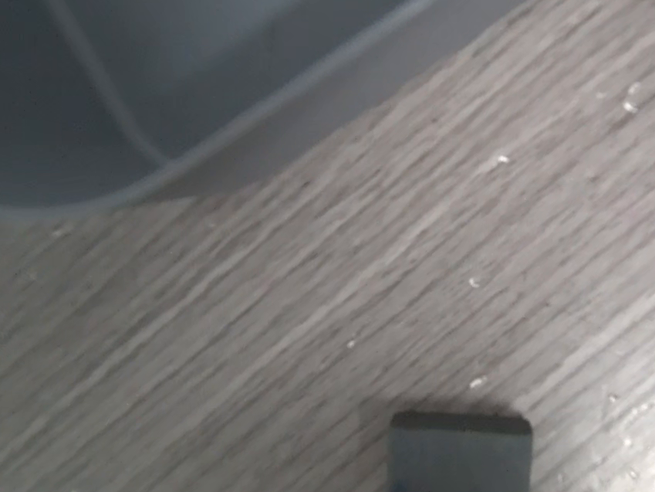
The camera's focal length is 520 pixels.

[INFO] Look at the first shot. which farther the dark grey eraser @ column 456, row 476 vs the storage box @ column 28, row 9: storage box
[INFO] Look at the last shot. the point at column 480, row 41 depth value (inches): 3.5
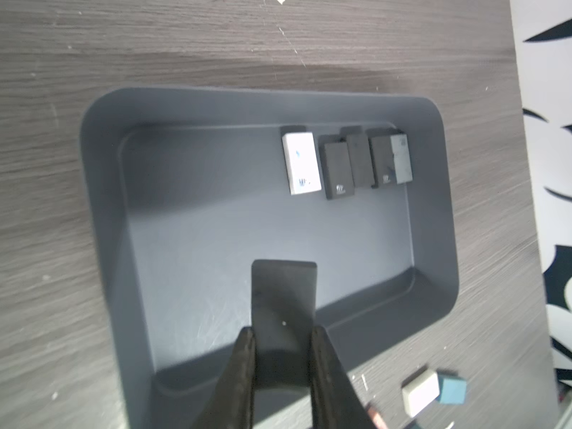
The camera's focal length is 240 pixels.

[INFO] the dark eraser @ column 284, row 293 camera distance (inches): 3.4
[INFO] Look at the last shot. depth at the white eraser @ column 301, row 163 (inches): 7.5
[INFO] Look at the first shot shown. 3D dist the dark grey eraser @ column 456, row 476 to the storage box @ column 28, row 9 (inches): 3.9
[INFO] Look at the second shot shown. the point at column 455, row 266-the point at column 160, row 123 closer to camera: point at column 160, row 123
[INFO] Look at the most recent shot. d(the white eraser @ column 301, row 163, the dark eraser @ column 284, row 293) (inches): 4.9
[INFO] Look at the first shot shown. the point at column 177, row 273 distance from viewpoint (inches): 4.0
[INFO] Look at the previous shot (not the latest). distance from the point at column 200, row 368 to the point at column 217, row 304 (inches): 0.5
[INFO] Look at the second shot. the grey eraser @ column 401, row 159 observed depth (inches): 9.6
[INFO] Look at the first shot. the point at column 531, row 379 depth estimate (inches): 3.4
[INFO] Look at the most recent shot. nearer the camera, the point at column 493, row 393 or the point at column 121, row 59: point at column 121, row 59
